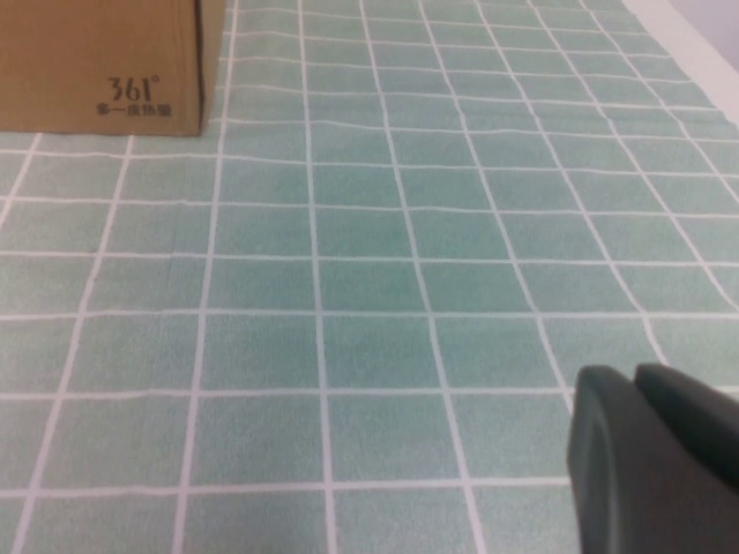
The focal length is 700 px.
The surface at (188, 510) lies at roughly 23 cm from the camera.
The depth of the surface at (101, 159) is 37 cm.
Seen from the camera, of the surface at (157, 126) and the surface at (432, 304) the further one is the surface at (157, 126).
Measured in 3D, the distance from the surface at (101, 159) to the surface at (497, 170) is 21 cm.
